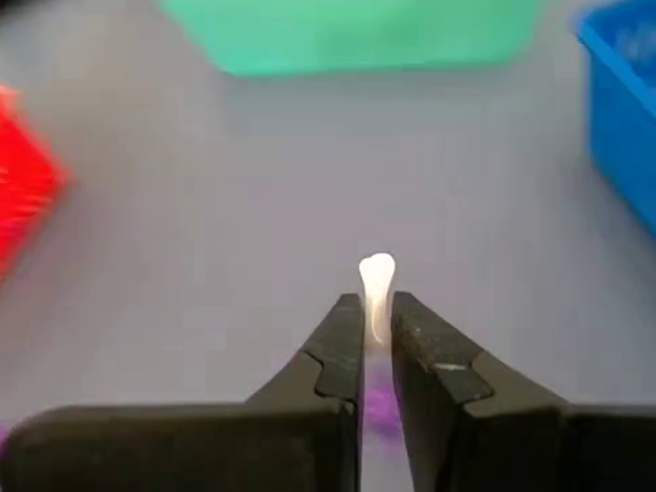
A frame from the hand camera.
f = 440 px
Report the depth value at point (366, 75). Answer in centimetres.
Approximately 23.0 centimetres.
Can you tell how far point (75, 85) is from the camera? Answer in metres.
The depth is 0.301 metres.
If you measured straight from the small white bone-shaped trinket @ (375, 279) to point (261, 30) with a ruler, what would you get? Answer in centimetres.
Straight line: 17.8 centimetres.
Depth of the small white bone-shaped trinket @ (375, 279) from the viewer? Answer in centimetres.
I'd estimate 9.4 centimetres.
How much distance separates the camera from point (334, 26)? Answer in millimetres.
I'd say 211 millimetres.
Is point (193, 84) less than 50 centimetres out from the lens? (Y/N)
Y.
